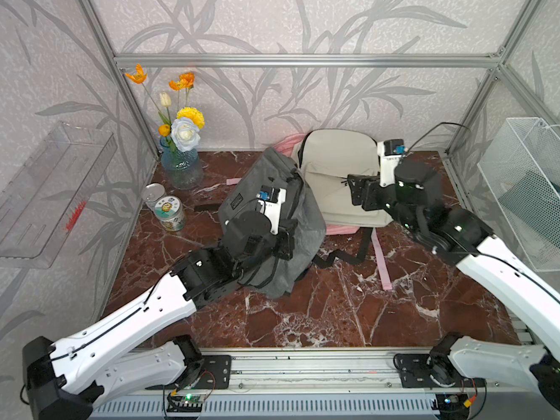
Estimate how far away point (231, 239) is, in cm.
48.9
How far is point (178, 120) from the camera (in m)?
0.802
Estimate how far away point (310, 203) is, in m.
0.775
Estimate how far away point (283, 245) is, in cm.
60.5
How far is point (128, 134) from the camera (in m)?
1.090
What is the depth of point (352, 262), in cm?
94.4
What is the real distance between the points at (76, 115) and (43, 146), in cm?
15.1
